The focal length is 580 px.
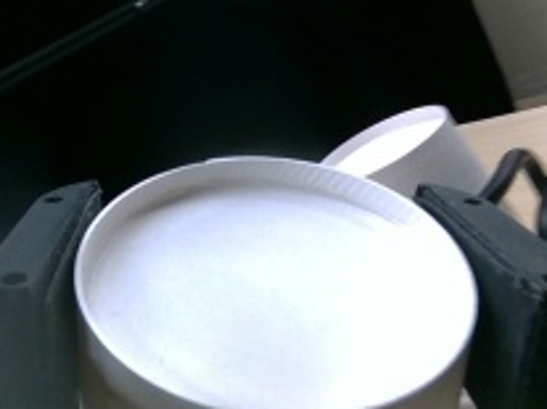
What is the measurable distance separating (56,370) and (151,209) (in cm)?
3.2

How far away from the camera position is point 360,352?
7.8cm

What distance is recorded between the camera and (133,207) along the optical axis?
9.4cm

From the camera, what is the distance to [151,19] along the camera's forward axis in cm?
135.4

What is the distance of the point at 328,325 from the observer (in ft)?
0.268

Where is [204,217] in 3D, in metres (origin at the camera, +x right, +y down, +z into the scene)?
(-0.012, 0.002, 0.097)

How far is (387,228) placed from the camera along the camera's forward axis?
98 millimetres

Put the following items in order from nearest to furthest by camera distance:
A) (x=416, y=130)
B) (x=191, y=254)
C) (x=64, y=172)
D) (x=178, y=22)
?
(x=191, y=254) < (x=416, y=130) < (x=64, y=172) < (x=178, y=22)

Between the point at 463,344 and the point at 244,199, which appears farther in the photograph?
the point at 244,199

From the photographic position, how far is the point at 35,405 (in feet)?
0.222

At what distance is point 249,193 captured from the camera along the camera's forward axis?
0.107 metres

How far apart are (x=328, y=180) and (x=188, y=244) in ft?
0.102

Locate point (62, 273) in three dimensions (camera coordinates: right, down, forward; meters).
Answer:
(-0.030, 0.010, 0.078)

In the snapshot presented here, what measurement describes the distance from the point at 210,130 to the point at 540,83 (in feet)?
3.280

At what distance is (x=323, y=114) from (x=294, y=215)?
1.541 meters

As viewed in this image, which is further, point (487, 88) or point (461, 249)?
point (487, 88)

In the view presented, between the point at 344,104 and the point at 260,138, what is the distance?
269mm

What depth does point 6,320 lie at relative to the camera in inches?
2.60

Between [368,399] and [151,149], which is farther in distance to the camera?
[151,149]

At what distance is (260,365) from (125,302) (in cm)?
2.1

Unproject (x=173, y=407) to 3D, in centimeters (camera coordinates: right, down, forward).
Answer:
(-1.2, 2.4, 6.6)

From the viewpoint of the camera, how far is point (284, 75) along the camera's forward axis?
5.108ft

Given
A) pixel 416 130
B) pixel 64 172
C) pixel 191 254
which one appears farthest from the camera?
pixel 64 172
